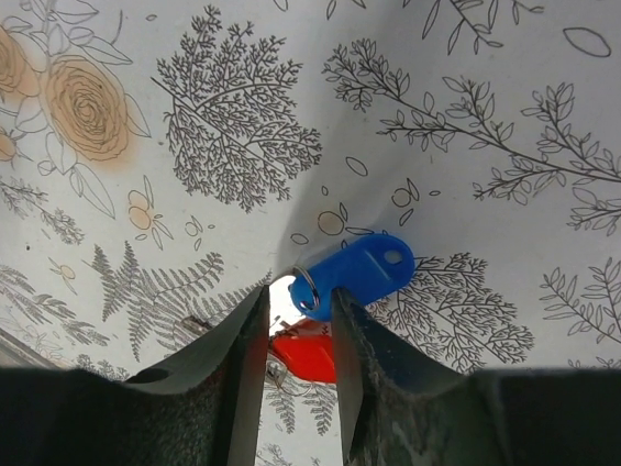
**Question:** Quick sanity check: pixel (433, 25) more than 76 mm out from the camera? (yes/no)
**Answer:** Yes.

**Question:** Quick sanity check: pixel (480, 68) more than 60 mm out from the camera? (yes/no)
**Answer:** Yes.

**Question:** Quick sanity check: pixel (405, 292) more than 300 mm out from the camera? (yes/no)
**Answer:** No.

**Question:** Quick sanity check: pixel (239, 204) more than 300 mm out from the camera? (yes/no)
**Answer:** No.

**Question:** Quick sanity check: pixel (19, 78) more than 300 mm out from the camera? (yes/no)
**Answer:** No.

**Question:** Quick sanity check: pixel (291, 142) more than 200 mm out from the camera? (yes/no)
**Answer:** No.

